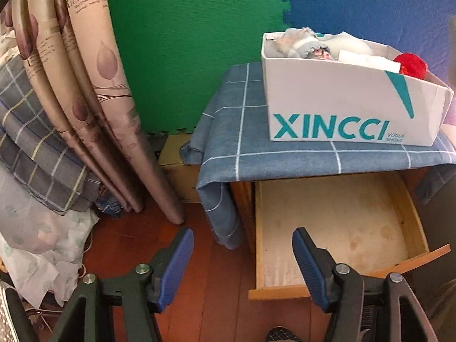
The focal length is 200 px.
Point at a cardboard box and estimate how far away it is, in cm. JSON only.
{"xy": [182, 177], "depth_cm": 64.1}
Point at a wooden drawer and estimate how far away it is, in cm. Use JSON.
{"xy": [364, 218], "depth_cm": 37.1}
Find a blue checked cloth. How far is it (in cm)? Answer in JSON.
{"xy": [232, 146], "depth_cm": 25.1}
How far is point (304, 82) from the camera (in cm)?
18.0
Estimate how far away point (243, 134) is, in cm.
26.6
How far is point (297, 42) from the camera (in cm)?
18.9
